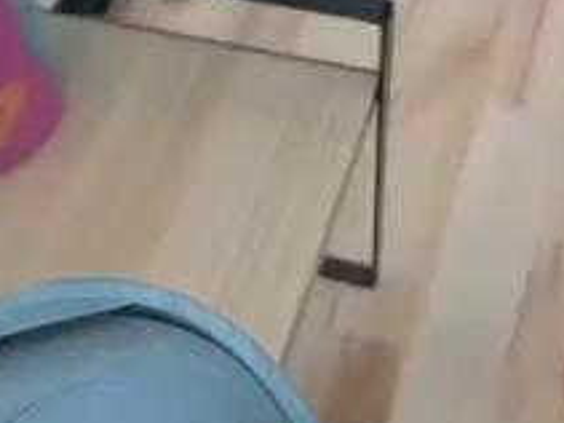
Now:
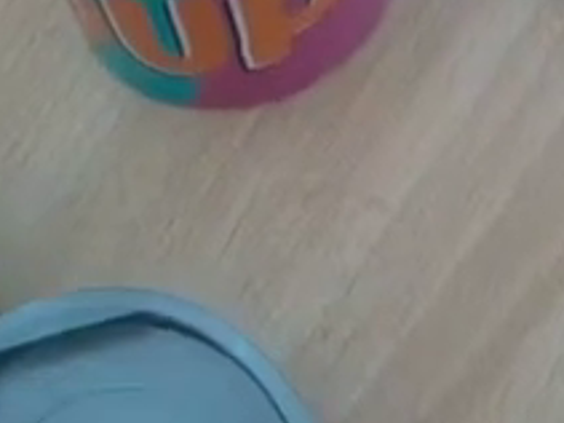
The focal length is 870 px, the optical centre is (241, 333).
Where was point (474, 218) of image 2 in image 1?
[117, 206]
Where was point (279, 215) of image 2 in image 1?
[18, 226]
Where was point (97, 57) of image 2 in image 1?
out of view
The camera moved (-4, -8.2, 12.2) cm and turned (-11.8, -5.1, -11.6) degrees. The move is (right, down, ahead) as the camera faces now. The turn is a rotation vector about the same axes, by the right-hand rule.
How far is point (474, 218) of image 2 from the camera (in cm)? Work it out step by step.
Match in image 1: (117, 206)
Lens distortion: small
Corrected for the turn = (117, 206) rotated by (11.8, 5.1, 11.6) degrees = (238, 1)
Disparity in x = 238 - 474 = -236 px
Pixels from centre = 238 - 241 = -3 px
Depth = (focal length * move right - pixels from centre * move ahead) / disparity = (870 * (-4) - (-3) * 12.2) / (-236) = (-3480 - (-36.6)) / (-236) = -3443.4 / (-236) = 14.6 cm
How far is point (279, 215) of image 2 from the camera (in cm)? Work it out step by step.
Match in image 1: (18, 226)
Lens distortion: small
Corrected for the turn = (18, 226) rotated by (11.8, 5.1, 11.6) degrees = (134, 4)
Disparity in y = 4 - 215 = -211 px
Pixels from centre = 4 - 333 = -329 px
Depth = (focal length * move down - pixels from centre * move ahead) / disparity = (870 * (-8.2) - (-329) * 12.2) / (-211) = (-7134 - (-4013.8)) / (-211) = -3120.2 / (-211) = 14.8 cm
